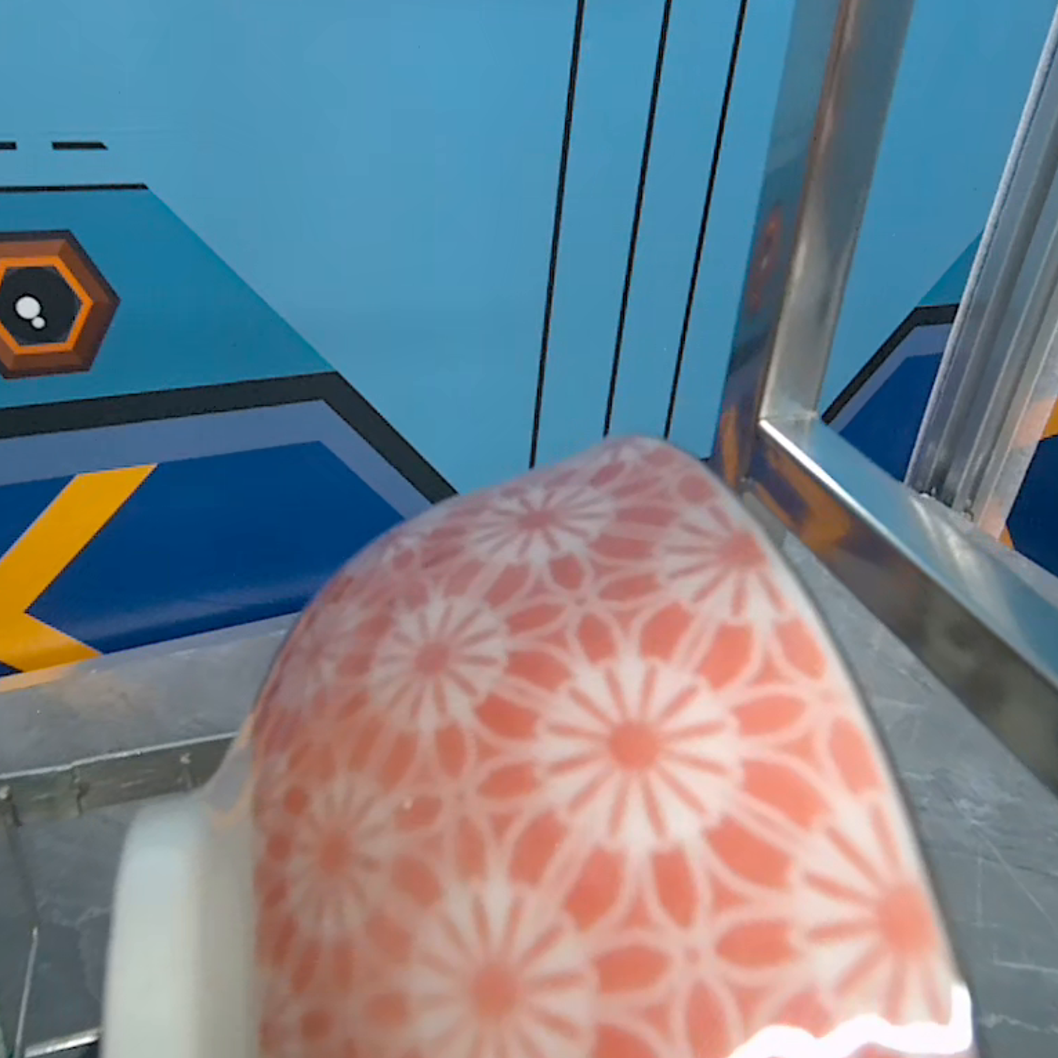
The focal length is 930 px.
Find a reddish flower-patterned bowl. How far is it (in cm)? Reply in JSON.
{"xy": [546, 629], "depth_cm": 7.4}
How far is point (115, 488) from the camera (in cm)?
33.0
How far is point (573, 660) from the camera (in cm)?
7.1
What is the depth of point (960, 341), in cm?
50.0
